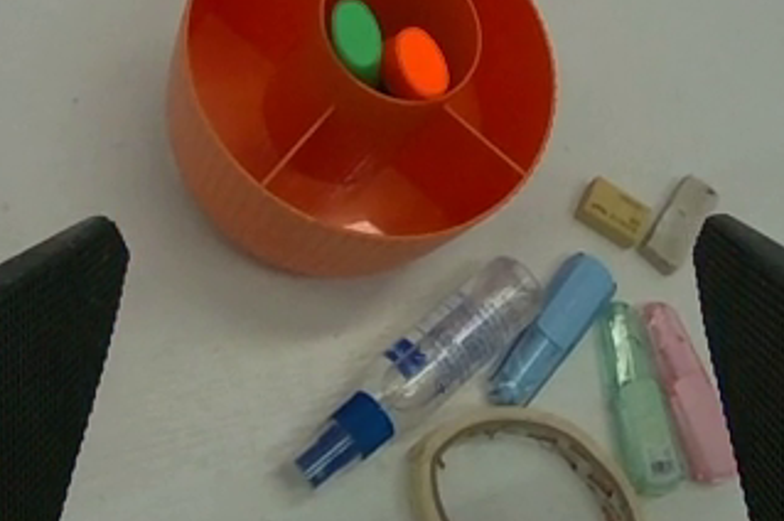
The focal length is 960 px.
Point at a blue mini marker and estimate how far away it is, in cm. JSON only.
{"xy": [549, 328], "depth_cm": 43.4}
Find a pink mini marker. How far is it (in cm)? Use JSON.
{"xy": [689, 389], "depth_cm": 44.7}
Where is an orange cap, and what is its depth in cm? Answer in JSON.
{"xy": [416, 62], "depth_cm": 33.3}
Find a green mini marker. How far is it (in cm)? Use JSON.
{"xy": [637, 391], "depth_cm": 43.9}
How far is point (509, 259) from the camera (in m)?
0.427
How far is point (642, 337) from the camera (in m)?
0.460
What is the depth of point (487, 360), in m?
0.420
